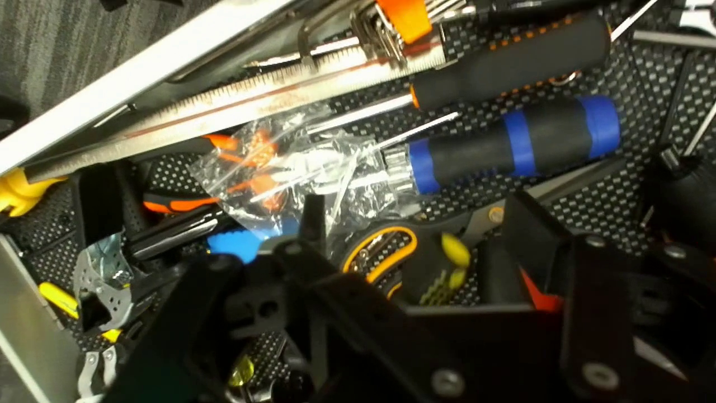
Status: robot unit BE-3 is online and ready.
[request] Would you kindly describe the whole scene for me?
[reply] The view looks down into a cluttered collection of hand tools, with screwdrivers, scissors, a ruler and a clear plastic bag among them. Many of the tools have black handles with orange, blue or yellow accents. Dark gripper parts cover much of the lower part of the view.
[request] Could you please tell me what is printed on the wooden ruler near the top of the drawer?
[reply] The ruler looks metal, not wooden.
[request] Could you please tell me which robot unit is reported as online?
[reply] Unit BE-3.
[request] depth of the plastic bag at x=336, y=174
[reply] 309 mm
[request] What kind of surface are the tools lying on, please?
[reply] They are lying on a black, textured liner with a pattern of small holes.
